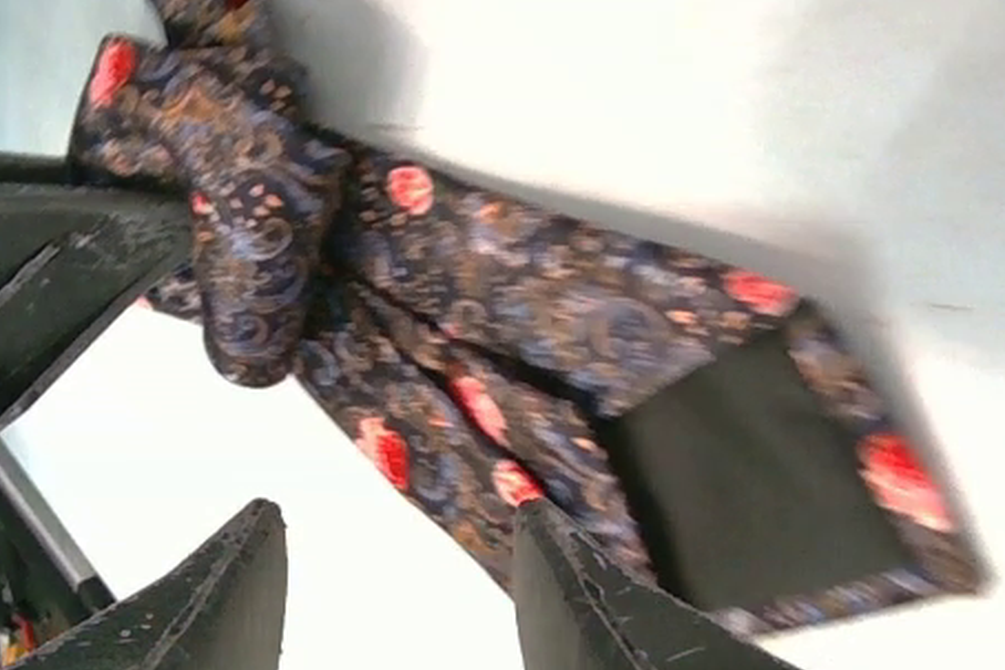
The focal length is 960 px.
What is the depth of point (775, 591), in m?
0.180
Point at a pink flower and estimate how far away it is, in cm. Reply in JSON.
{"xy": [897, 478], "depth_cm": 15.8}
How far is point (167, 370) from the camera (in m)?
0.323
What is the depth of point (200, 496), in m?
0.332
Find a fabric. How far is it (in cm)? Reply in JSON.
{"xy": [479, 323], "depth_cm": 21.0}
